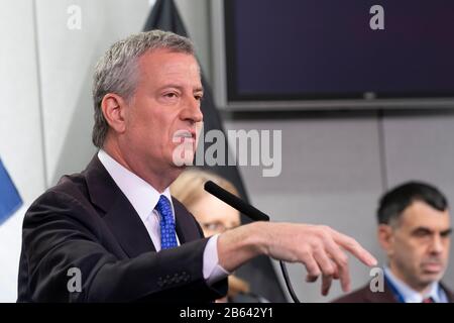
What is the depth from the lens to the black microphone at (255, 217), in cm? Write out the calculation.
Edge pixels: (205, 182), (300, 302)
Actual size across the view ≈ 21.7 cm
Apparent size = √((300 − 205)² + (302 − 182)²) = 153 px
Focal length ≈ 1910 px
Distance from the camera = focal length × actual size / apparent size = 1910 × 21.7 / 153 = 270.9 cm
